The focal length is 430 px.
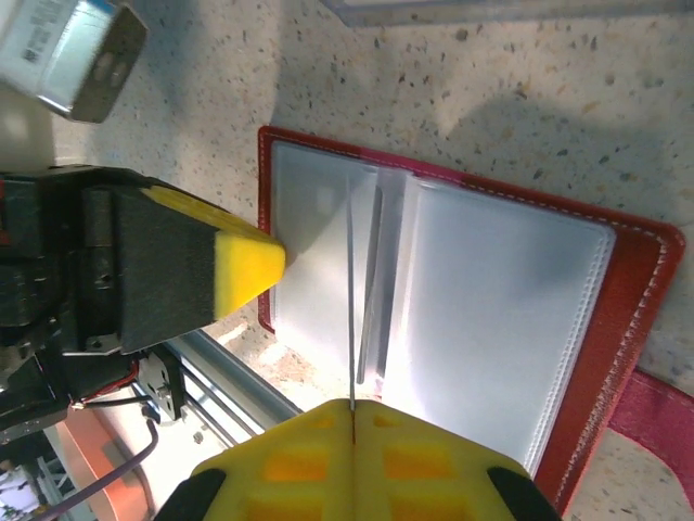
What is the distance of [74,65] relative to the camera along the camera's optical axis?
13.1 centimetres

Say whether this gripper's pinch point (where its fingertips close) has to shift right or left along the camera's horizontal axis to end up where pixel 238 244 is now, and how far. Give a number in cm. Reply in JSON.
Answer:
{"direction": "left", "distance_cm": 4.3}

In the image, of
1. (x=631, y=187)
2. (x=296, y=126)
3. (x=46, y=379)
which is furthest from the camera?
(x=46, y=379)

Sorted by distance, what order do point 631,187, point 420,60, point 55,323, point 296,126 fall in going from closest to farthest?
point 631,187 → point 420,60 → point 55,323 → point 296,126

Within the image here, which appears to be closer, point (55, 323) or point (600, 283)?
point (600, 283)

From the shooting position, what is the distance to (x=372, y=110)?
147 mm

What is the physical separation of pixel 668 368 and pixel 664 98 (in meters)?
0.067

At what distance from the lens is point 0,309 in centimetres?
12.3

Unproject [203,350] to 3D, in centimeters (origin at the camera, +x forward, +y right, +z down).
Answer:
(32.4, -11.1, 6.5)

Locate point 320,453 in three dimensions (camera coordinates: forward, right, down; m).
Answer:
(0.069, -0.005, 0.031)

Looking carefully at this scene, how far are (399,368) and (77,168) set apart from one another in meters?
0.145

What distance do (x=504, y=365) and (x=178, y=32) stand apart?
218 millimetres

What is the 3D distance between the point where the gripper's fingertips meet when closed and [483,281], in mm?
60

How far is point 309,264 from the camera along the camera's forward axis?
0.595ft

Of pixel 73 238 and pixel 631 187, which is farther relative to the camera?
pixel 73 238

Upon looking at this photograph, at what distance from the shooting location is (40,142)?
15.8 cm

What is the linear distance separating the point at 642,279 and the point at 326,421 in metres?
0.083

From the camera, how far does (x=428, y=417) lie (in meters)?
0.159

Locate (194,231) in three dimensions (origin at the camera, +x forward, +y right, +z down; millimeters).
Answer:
(150, -55, -12)

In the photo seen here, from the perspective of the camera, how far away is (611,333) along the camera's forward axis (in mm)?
110

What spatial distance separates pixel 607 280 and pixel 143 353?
0.382 meters

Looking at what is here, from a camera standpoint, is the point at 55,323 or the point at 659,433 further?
the point at 55,323

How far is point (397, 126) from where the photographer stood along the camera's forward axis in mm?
143

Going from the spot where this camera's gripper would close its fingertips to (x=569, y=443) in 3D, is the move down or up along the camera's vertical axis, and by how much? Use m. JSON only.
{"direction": "down", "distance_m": 0.019}

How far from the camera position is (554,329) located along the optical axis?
0.118 m

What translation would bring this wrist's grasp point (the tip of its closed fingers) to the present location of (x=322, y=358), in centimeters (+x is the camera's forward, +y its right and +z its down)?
(10.7, -1.4, 1.0)

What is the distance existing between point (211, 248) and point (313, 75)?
76 mm
